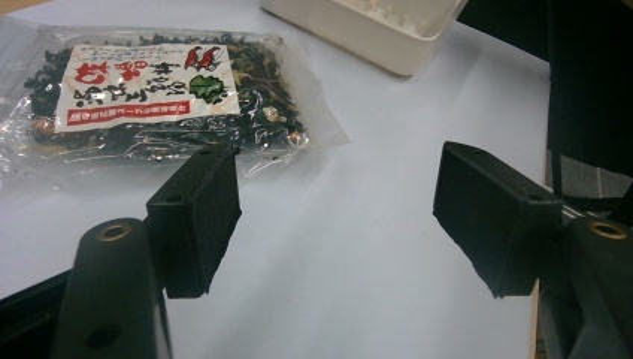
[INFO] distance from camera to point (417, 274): 0.22 metres.
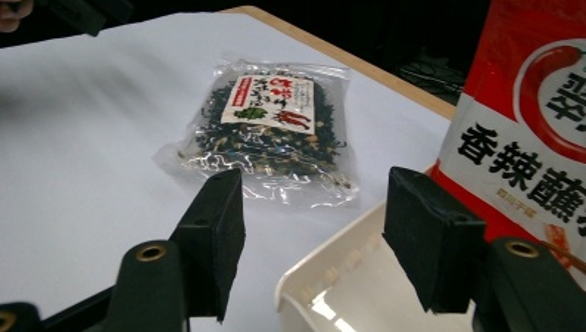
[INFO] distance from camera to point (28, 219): 0.27 metres.
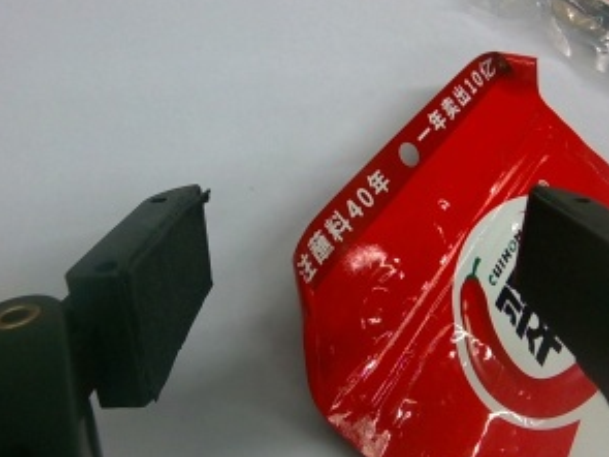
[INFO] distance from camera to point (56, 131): 0.14 metres.
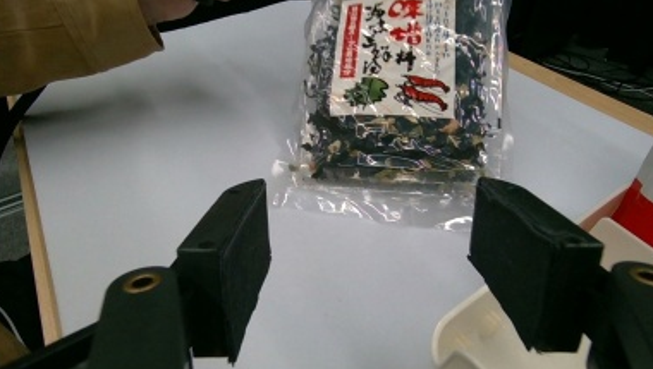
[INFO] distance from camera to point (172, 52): 0.50 metres.
